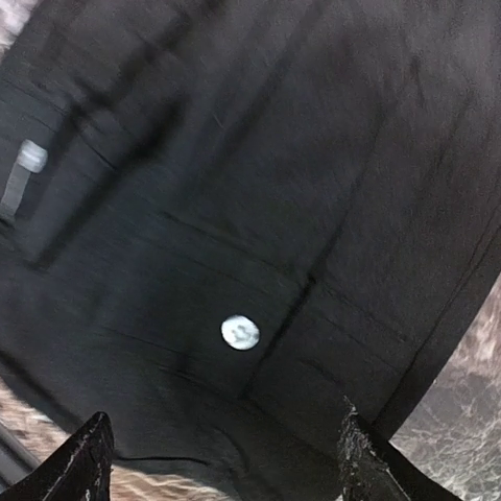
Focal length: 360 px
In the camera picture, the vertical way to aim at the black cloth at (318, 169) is up.
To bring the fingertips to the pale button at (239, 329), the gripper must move 0.5 centimeters right, 0.5 centimeters up and 4.3 centimeters forward.
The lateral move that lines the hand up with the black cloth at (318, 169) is 3.3 centimeters right.
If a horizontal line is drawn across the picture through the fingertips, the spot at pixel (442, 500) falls below it.
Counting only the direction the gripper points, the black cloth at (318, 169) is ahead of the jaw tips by 6.0 centimeters.
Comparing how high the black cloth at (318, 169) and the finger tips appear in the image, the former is higher.
